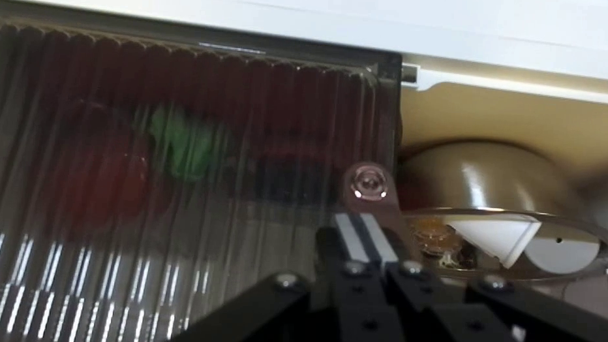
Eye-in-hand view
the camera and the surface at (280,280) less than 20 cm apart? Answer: yes
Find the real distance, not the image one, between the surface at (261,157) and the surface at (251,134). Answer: 1.2 cm
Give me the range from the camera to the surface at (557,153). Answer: 35.3 cm
